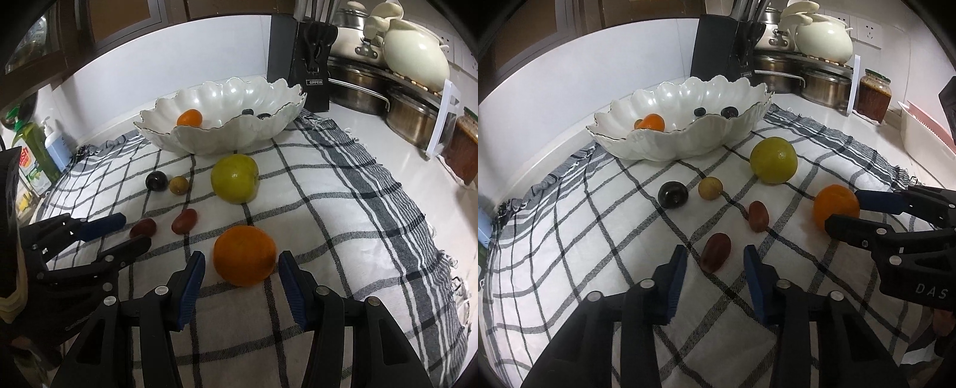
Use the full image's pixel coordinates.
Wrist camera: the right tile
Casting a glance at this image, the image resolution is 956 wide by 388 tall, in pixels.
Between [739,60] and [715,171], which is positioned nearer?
[715,171]

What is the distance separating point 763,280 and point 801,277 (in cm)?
6.0

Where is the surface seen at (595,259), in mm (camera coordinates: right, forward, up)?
(-113, 142, -53)

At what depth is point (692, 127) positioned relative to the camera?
15.5 cm

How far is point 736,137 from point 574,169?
0.923 ft

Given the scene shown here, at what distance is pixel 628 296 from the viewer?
0.211 ft

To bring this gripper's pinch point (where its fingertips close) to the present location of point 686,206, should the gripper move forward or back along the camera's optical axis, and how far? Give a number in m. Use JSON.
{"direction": "forward", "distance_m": 0.046}

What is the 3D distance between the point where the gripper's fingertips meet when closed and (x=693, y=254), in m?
0.021

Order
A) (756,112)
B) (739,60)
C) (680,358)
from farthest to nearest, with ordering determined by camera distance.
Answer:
(739,60) → (756,112) → (680,358)

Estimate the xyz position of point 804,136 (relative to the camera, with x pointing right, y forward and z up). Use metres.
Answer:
(0.143, 0.254, 0.106)

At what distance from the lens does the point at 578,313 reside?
0.163 feet

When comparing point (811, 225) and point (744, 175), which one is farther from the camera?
point (744, 175)

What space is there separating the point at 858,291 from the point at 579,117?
50.3 cm

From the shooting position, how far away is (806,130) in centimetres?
27.0

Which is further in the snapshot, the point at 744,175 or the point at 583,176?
the point at 583,176

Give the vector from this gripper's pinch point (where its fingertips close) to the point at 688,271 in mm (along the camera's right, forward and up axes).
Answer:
(-20, 2, -17)

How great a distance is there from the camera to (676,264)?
94 mm

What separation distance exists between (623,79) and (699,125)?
1.048 ft

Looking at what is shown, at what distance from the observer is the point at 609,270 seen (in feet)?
0.440

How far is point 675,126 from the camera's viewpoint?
0.292 m

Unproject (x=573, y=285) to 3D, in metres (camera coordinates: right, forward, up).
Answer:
(-0.133, 0.122, -0.077)

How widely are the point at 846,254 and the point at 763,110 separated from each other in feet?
0.600

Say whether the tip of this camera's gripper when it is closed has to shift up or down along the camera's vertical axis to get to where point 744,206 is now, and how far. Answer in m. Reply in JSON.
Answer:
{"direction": "up", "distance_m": 0.032}

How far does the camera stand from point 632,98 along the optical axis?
30.0 centimetres

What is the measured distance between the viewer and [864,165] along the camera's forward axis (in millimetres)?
201

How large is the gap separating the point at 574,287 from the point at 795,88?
25.37 inches

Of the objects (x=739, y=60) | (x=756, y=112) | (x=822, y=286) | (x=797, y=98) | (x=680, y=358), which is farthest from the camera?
(x=797, y=98)
